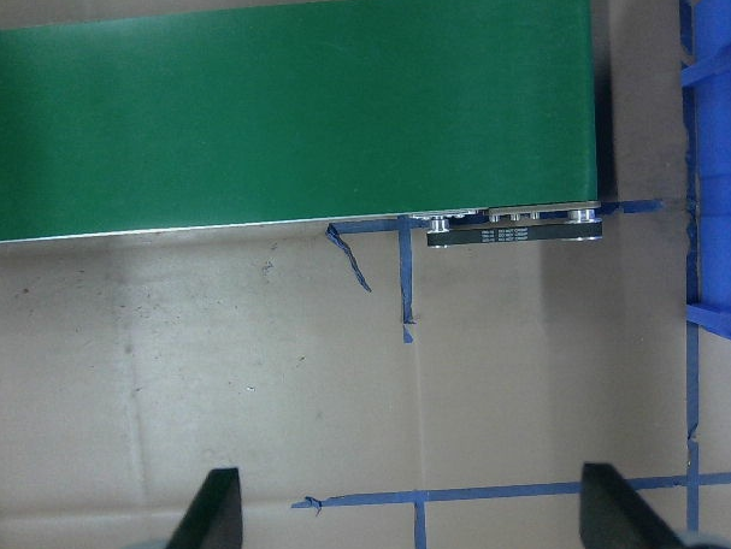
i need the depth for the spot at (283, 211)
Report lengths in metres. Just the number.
0.402
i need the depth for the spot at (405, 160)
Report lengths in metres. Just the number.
0.397
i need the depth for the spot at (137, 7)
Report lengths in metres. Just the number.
0.461
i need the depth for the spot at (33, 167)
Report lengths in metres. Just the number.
0.404
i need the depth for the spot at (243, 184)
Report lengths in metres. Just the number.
0.401
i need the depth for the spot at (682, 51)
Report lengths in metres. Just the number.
0.451
